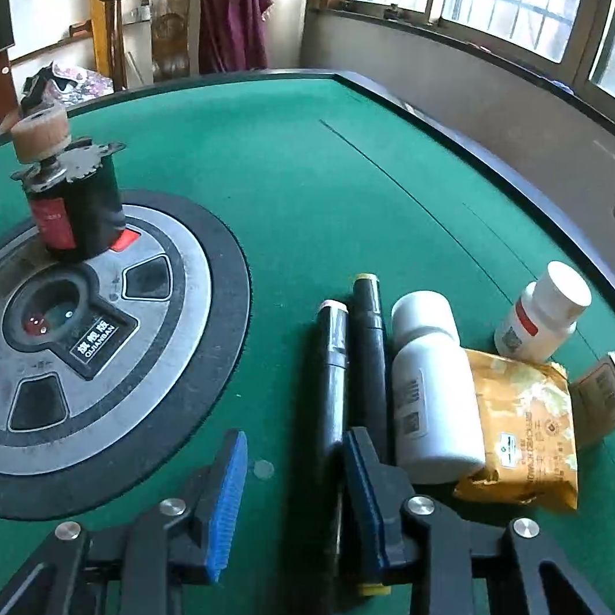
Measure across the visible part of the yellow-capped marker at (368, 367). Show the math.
Physical size ≈ 1.5 cm
Edge pixels: (350, 368), (387, 367)
Apparent size = √((387 − 350)² + (368 − 367)²) = 37 px
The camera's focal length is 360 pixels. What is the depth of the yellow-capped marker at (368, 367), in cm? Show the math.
Depth = focal length × physical size ÷ apparent size = 360 × 1.5 ÷ 37 = 14.6 cm
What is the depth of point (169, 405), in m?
0.144
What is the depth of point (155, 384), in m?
0.148
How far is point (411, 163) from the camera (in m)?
0.295
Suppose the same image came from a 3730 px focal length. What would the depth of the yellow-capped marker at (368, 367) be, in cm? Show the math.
Depth = focal length × physical size ÷ apparent size = 3730 × 1.5 ÷ 37 = 151.2 cm
